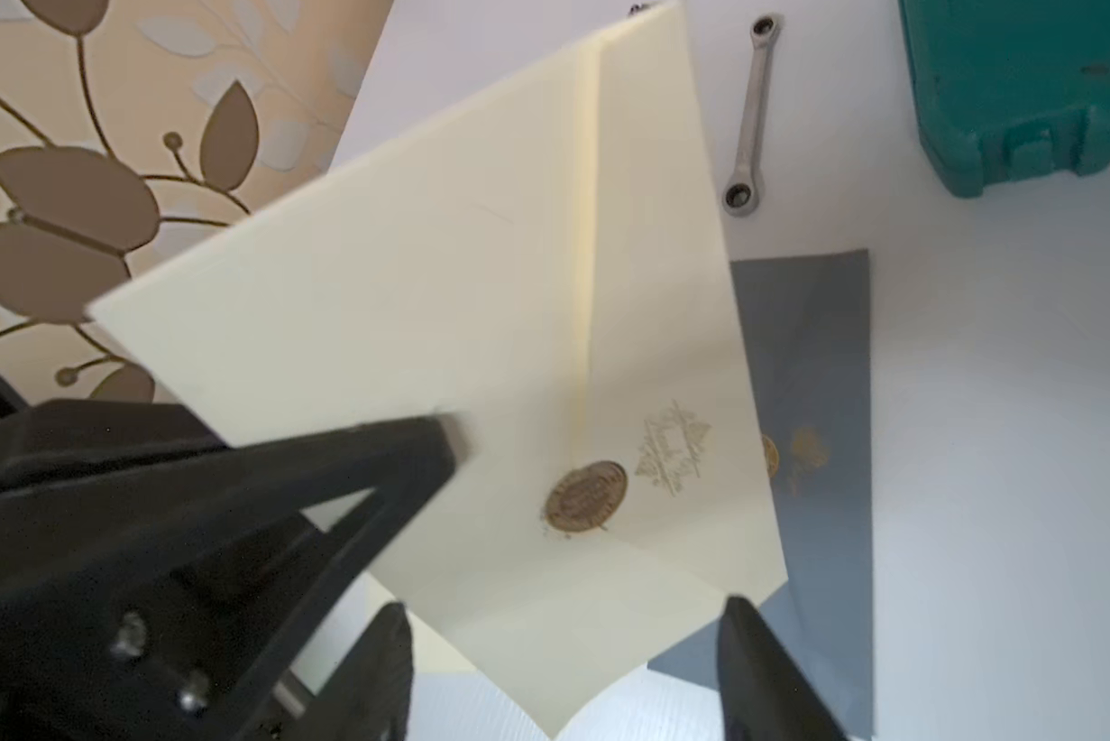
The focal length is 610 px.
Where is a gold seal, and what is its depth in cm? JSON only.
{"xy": [583, 499], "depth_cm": 17.8}
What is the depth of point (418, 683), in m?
0.411
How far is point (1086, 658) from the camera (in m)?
0.238
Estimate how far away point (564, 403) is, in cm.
15.8
